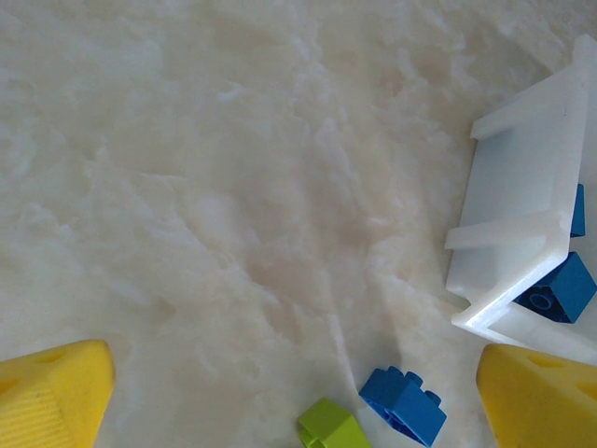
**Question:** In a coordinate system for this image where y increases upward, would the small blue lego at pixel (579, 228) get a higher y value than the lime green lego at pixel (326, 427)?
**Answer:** yes

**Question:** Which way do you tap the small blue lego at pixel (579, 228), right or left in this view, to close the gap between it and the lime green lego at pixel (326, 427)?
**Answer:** left

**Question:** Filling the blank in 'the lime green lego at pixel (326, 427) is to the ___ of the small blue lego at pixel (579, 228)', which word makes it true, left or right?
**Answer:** left

